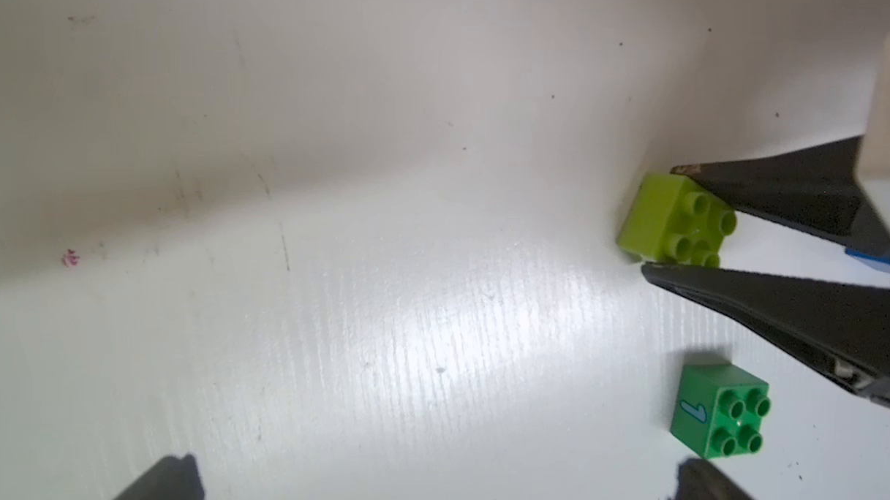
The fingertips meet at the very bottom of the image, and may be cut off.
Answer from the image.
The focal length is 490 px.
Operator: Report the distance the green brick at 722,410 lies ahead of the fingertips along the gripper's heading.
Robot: 8.7 cm
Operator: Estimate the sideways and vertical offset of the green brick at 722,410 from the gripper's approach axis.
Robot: right: 12.3 cm, down: 8.0 cm
